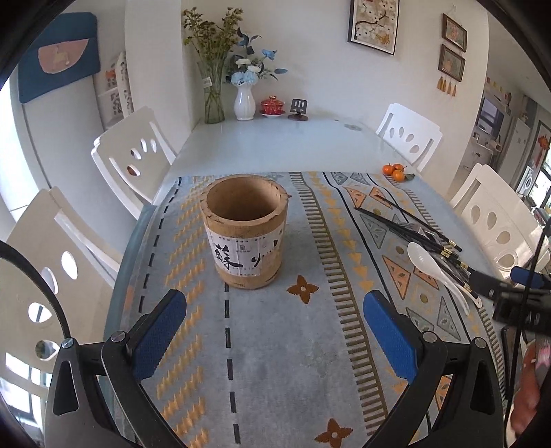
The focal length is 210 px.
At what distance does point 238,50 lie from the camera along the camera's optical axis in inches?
25.52

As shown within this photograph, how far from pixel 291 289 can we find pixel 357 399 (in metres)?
0.173

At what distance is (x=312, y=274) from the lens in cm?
29.5

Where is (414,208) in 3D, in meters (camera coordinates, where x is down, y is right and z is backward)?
(-0.050, 0.327, -0.410)

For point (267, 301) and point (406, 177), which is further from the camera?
point (406, 177)

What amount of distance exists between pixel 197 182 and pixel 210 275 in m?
0.264

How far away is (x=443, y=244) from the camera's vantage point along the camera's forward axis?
13.20 inches

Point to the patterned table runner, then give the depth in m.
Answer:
(276, 362), 0.209 m

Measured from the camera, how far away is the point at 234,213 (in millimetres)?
271

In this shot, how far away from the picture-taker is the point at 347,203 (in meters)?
0.409

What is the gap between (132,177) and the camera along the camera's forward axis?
484mm

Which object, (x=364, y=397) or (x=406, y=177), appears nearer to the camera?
(x=364, y=397)

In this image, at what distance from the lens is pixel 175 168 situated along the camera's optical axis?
52.7cm

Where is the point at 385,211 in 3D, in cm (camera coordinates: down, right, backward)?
(-3.9, 23.4, -39.8)

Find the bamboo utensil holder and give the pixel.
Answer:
(245, 230)

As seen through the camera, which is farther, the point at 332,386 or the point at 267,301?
the point at 267,301

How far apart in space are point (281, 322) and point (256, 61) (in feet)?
3.043

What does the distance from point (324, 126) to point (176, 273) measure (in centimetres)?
80.4

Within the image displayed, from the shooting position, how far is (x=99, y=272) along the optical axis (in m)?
0.324
